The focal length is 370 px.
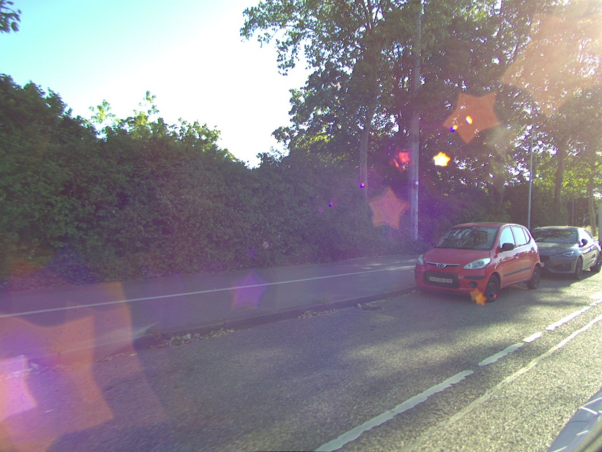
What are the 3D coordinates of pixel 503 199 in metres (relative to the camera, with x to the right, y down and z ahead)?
(14.71, -1.87, 27.44)

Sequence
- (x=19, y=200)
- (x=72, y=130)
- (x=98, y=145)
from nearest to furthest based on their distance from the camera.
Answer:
(x=19, y=200)
(x=98, y=145)
(x=72, y=130)

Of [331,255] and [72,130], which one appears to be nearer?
[72,130]

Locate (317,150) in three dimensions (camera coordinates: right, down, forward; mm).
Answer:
(763, -3435, 17669)

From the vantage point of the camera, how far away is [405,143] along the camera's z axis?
17.8 m

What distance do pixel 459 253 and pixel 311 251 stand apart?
4710mm

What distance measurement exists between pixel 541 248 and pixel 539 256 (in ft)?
0.99

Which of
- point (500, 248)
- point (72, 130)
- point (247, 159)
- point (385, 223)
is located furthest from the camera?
point (385, 223)

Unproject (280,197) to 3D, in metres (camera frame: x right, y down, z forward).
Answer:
(-0.60, -0.82, 10.99)

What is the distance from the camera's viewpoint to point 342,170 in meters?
14.7

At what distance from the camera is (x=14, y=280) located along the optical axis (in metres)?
6.50

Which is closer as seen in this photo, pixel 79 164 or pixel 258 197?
pixel 79 164

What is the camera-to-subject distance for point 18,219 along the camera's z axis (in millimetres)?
6554

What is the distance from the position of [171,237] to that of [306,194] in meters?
5.00

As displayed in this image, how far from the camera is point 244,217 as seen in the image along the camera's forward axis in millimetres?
9498

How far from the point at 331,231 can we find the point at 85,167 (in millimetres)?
7131

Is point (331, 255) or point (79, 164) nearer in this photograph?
point (79, 164)

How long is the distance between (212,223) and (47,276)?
12.0ft

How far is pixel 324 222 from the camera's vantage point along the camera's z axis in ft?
38.2

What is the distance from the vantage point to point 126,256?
800 centimetres

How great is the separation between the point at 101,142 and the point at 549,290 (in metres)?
10.8

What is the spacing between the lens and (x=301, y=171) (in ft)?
43.8

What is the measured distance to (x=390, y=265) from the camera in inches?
446
